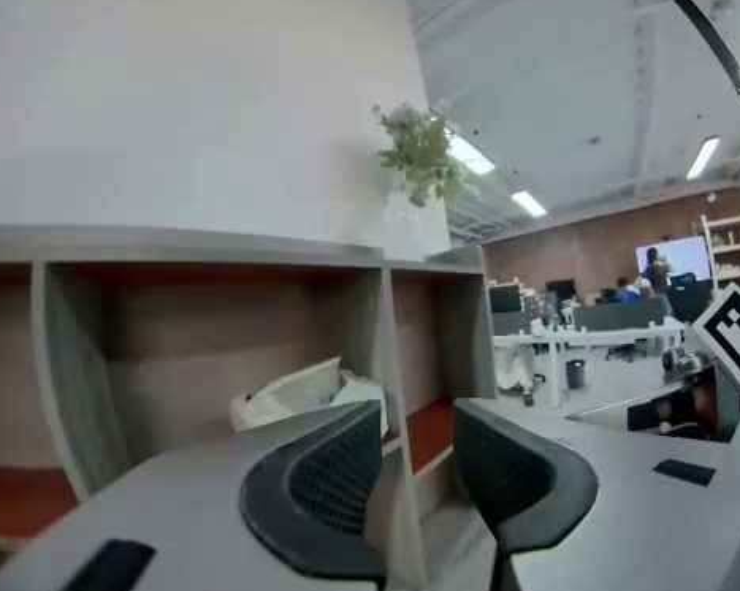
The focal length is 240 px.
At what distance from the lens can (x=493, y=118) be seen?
1.73 m

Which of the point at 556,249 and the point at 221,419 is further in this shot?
the point at 556,249

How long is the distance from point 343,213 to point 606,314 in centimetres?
250.5

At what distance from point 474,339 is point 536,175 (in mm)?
3464

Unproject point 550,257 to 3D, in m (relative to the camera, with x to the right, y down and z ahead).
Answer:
(3.291, -0.687, 3.587)

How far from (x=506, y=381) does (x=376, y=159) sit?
2785mm

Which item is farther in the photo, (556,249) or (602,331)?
(556,249)

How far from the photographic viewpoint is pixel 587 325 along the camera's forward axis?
65.76 inches

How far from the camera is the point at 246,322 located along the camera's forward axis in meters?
0.30

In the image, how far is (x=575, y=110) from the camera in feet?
4.46

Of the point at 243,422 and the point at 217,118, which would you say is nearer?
the point at 243,422

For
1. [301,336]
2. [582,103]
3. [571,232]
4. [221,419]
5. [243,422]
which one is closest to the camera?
[243,422]

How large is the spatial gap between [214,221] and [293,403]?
9.72 inches

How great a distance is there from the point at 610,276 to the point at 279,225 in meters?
4.88

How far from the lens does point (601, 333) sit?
1534 millimetres

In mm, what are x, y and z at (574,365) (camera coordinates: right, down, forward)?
(2455, 902, 2231)

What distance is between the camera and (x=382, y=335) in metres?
0.28

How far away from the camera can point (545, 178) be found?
8.565ft

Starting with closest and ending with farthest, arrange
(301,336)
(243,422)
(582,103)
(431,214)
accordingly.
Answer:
1. (243,422)
2. (301,336)
3. (431,214)
4. (582,103)

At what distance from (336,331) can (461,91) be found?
7.236 ft

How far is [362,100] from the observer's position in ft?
1.50

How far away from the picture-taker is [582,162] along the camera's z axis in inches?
82.10

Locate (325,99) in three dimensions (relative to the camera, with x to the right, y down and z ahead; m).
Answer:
(-0.103, -0.392, 0.400)
